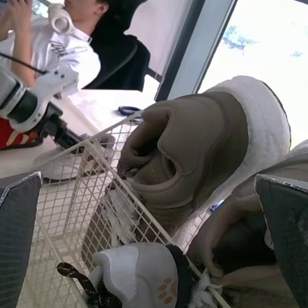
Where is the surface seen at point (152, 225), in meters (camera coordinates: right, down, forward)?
(-0.001, 0.062, 0.282)

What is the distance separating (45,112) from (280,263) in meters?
0.425

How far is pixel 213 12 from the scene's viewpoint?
119.4 centimetres

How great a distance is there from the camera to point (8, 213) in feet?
0.236

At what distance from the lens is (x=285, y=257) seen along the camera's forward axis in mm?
86

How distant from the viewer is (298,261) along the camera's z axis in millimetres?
80

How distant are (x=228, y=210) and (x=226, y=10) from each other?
112.6cm

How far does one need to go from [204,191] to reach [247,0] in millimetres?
1067

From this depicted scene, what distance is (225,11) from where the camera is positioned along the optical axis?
1187mm

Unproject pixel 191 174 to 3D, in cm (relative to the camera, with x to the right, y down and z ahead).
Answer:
(2.8, 1.6, 24.6)

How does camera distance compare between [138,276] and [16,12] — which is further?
[16,12]

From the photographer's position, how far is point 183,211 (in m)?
0.277

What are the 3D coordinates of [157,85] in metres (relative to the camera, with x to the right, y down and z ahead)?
(0.010, -0.253, 1.224)

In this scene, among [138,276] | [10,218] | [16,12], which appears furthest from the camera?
[16,12]

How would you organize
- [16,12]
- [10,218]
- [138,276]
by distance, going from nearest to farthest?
[10,218], [138,276], [16,12]

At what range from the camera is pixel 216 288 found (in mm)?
228

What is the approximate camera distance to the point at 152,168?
0.915ft

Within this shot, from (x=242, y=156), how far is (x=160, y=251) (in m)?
0.096

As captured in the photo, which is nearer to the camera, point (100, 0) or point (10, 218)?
point (10, 218)

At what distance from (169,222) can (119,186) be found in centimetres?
5.9

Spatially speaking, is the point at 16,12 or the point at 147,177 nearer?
the point at 147,177

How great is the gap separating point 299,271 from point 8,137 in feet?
1.830

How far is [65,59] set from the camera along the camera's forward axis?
1170 mm
